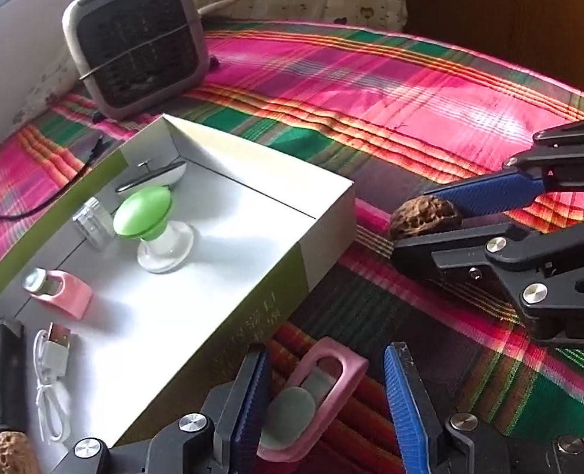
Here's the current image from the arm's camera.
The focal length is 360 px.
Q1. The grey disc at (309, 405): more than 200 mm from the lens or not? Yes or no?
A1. no

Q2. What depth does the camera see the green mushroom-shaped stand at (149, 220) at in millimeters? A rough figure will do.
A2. around 158 mm

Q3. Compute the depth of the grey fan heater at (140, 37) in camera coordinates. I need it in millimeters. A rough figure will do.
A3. around 259 mm

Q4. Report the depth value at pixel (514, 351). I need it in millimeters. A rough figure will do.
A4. around 119 mm

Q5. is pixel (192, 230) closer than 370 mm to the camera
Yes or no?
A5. yes

